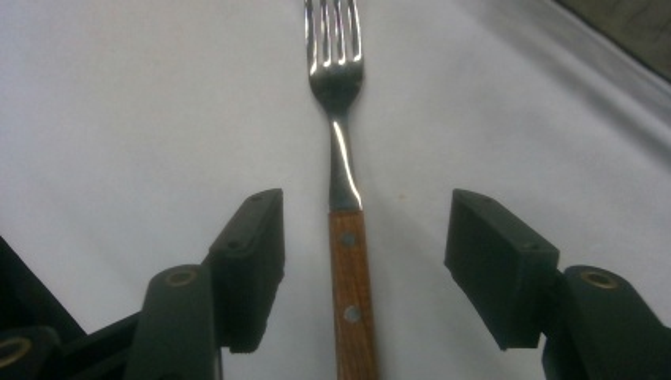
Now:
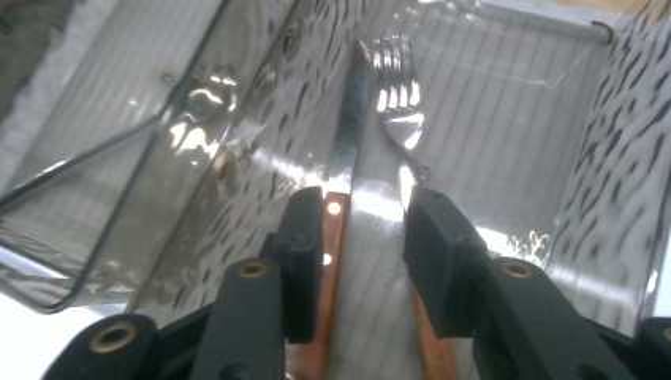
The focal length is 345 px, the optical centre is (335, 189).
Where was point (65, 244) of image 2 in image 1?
out of view
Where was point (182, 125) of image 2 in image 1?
out of view
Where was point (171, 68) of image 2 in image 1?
out of view
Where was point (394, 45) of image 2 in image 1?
out of view
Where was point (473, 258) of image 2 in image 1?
on the gripper
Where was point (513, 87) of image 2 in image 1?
out of view
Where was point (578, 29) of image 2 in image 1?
out of view
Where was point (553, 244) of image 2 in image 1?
out of view
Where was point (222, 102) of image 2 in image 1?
out of view
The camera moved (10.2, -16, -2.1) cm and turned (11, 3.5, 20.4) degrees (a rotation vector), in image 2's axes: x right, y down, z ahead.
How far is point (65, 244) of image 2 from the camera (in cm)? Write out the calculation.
In image 1: out of view, so can't triangulate
Depth ≈ 21.2 cm
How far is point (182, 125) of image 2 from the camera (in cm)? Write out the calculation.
In image 1: out of view, so can't triangulate
Depth ≈ 13.9 cm
